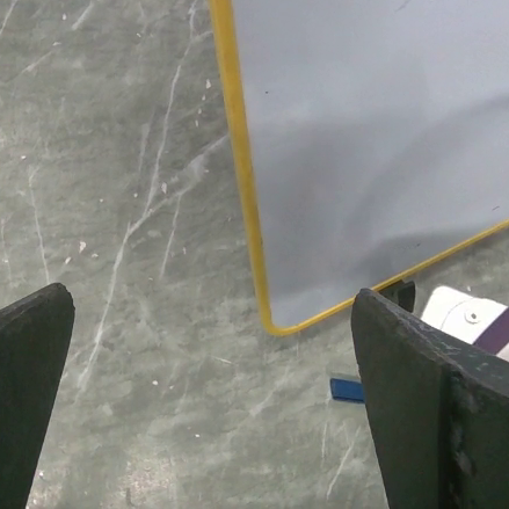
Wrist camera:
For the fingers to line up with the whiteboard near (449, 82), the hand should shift 0.10 m right.
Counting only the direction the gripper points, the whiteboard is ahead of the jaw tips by 0.11 m.
